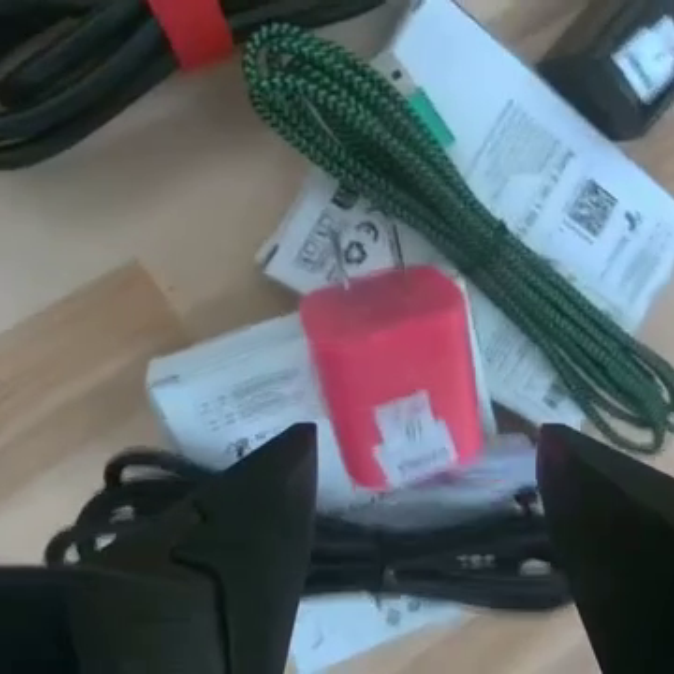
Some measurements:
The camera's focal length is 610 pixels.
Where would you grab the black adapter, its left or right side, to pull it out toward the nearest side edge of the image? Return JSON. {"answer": "right"}
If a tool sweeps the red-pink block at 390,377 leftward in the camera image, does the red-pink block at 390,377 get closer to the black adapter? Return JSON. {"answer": "no"}
